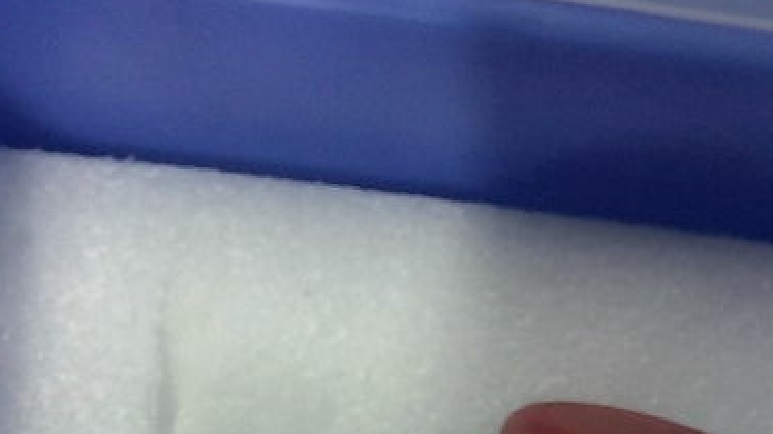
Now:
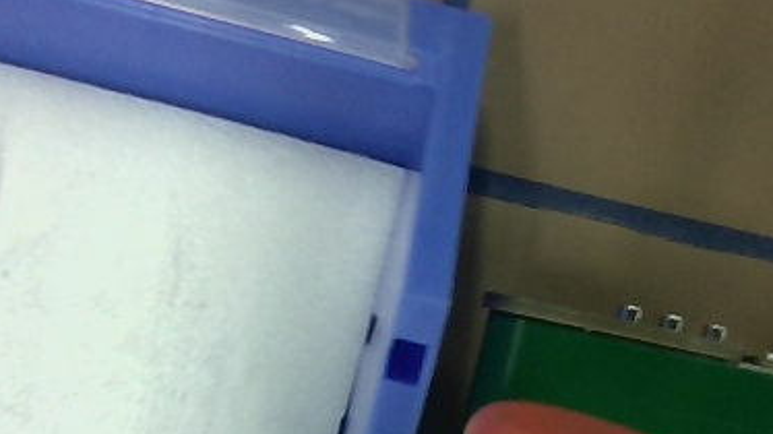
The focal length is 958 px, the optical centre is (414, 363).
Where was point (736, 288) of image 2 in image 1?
out of view
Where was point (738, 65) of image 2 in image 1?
out of view
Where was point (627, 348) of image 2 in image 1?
out of view
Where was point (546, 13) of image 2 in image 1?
out of view
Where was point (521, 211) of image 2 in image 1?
out of view
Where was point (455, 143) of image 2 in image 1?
out of view
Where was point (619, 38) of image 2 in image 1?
out of view
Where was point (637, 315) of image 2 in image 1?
out of view
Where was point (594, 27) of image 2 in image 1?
out of view
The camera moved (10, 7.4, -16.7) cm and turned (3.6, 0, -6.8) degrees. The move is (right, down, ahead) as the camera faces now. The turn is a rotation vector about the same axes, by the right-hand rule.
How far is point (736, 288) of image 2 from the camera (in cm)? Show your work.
Same point in image 1: out of view, so can't triangulate
Depth by eye: about 37.2 cm
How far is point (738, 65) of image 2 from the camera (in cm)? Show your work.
Same point in image 1: out of view, so can't triangulate
Depth by eye: about 36.5 cm
